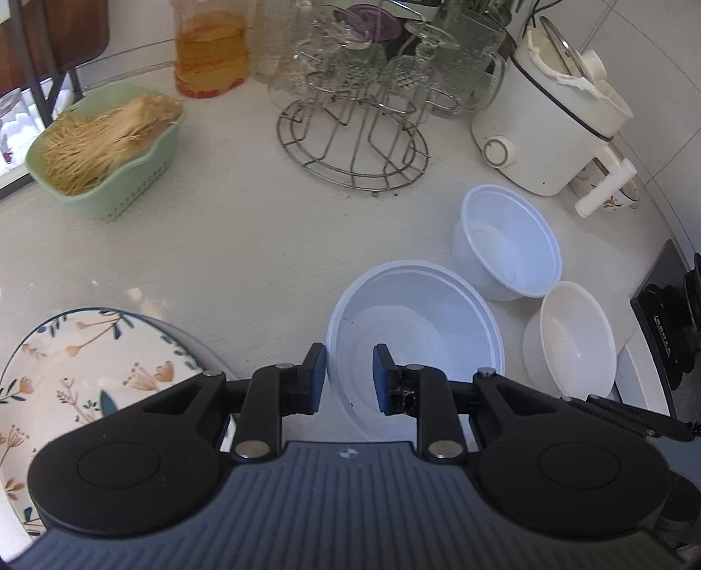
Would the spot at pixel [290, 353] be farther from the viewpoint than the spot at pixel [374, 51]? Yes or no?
no
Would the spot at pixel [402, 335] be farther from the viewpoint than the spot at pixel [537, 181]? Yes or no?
no
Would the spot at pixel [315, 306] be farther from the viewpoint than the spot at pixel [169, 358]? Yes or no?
yes
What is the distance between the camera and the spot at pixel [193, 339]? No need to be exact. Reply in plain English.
The camera's distance to the spot at pixel [193, 339] comes out to 17cm.
